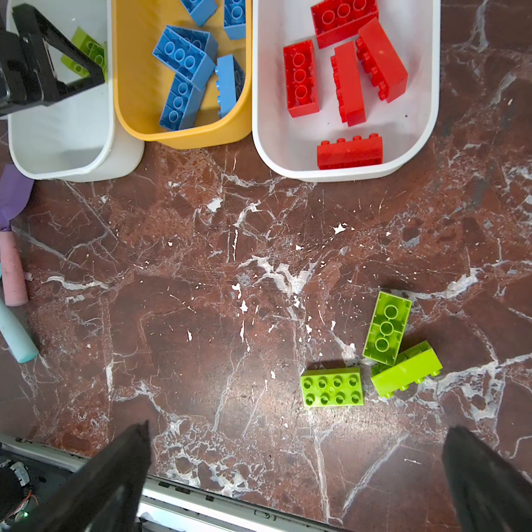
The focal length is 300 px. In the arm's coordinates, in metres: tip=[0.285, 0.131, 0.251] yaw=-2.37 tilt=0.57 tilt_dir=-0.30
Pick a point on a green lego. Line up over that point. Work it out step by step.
Green lego: at (331, 386)
Spot straight below the gripper: (354, 322)
Offset right in the image ≈ -0.022 m
Offset up in the image ≈ -0.061 m
Image right, in the arm's axes = (cos(yaw), sin(yaw)) = (cos(-2.37), sin(-2.37)) = (-0.717, -0.697)
Image up, in the arm's axes = (-sin(yaw), cos(yaw)) = (0.697, -0.717)
Move = offset right · image right + offset up · image up = -0.022 · (-0.717, -0.697) + (-0.061) · (0.697, -0.717) = (-0.027, 0.059) m
Target = tip + move = (0.285, 0.131) + (-0.027, 0.059) = (0.258, 0.190) m
Distance to move = √((-0.027)² + 0.059²) = 0.065 m
Lined up before moving (within 0.02 m)? 0.065 ≥ 0.02, so no
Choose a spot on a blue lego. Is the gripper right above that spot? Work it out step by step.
Blue lego: at (189, 61)
Spot straight below the gripper: (354, 322)
Offset right in the image ≈ -0.168 m
Offset up in the image ≈ 0.267 m
Image right, in the arm's axes = (cos(yaw), sin(yaw)) = (cos(-2.37), sin(-2.37)) = (-0.717, -0.697)
Image up, in the arm's axes = (-sin(yaw), cos(yaw)) = (0.697, -0.717)
Move = offset right · image right + offset up · image up = -0.168 · (-0.717, -0.697) + 0.267 · (0.697, -0.717) = (0.307, -0.074) m
Target = tip + move = (0.285, 0.131) + (0.307, -0.074) = (0.592, 0.057) m
Distance to move = √(0.307² + (-0.074)²) = 0.316 m
Lined up (within 0.02 m)? 0.316 ≥ 0.02, so no
